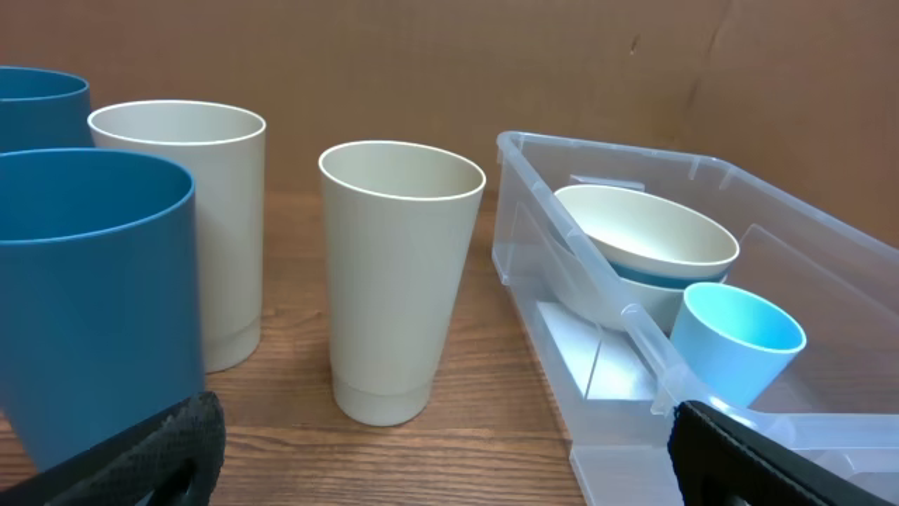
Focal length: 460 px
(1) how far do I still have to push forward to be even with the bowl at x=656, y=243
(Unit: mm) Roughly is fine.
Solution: Projected onto the approach axis, the distance from the fingertips to the bowl at x=656, y=243 comes to 366 millimetres.
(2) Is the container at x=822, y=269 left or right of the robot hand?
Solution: Relative to my fingers, the container at x=822, y=269 is on my right.
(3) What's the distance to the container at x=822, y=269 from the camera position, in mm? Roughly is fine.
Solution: The container at x=822, y=269 appears at a camera distance of 389 millimetres.
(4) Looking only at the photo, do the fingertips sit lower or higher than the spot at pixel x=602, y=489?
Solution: In the photo, the fingertips appear higher than the spot at pixel x=602, y=489.
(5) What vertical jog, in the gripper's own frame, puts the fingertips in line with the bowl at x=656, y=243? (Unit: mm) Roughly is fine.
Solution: The up/down offset of the bowl at x=656, y=243 from the tool axis, in the gripper frame, is 129 millimetres down.
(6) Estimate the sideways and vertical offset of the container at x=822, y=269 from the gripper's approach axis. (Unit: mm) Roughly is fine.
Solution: Aligning the claw with the container at x=822, y=269 in the gripper's own frame takes 320 millimetres right and 110 millimetres down.
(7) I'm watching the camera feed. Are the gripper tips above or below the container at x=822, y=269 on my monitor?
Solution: The gripper tips appear below the container at x=822, y=269 in the 2D image.
